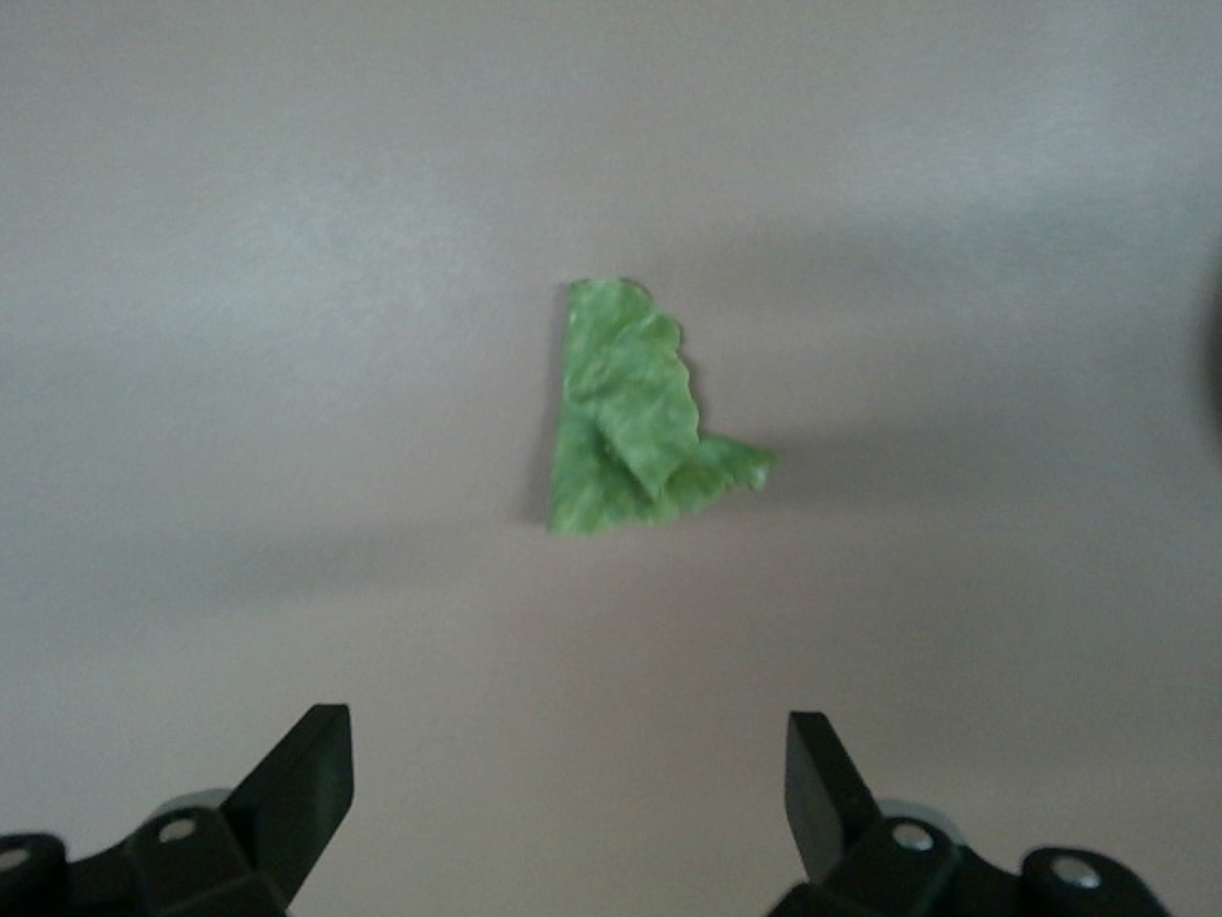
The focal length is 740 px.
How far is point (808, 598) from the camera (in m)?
0.366
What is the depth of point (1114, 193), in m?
0.321
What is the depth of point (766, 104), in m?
0.310
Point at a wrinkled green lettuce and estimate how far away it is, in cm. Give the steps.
Location: (634, 459)
Edge pixels: (659, 522), (671, 318)
Size in the image = sqrt((671 - 659)^2 + (522 - 318)^2) = 204 px
True size: about 9.2 cm
Distance = focal length * true size / size in the image = 740 * 9.2 / 204 = 33.4 cm
